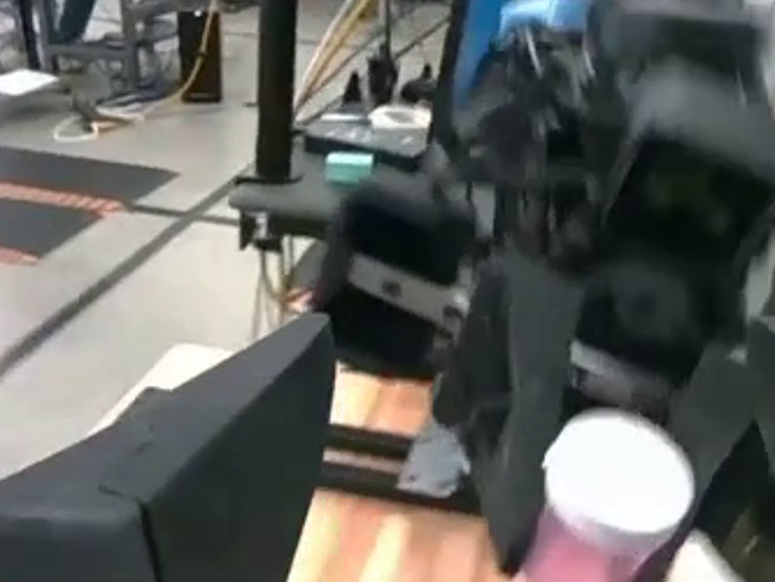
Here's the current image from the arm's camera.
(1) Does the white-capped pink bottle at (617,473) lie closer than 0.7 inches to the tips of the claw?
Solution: No.
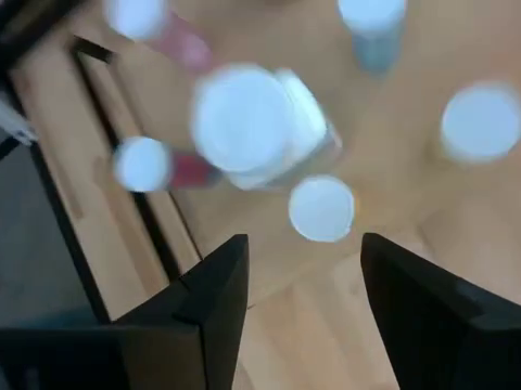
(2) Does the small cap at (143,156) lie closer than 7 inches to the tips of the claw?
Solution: Yes.
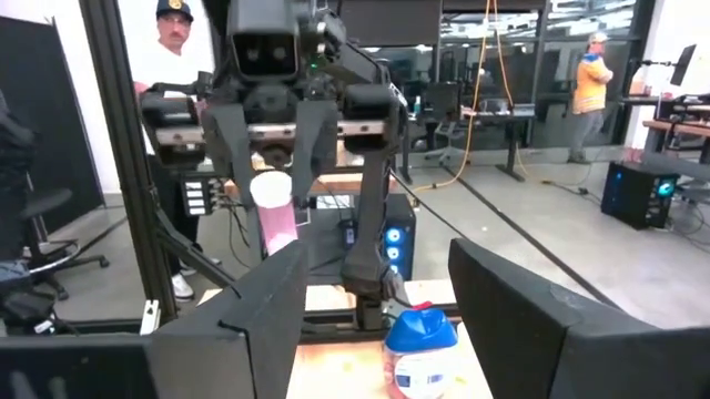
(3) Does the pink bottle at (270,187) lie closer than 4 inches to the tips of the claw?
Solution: No.
